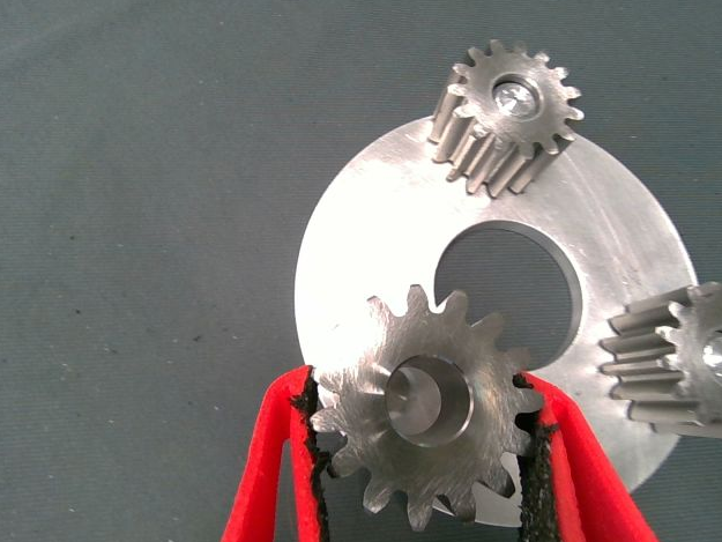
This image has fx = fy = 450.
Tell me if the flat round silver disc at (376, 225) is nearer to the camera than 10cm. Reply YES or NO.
NO.

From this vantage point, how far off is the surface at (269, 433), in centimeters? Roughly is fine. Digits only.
8

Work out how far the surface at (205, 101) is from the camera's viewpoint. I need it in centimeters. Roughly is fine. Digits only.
16

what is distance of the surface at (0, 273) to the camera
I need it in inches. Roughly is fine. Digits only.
5

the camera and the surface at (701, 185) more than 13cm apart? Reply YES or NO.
YES.

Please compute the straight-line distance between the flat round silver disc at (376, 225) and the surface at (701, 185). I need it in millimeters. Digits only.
129

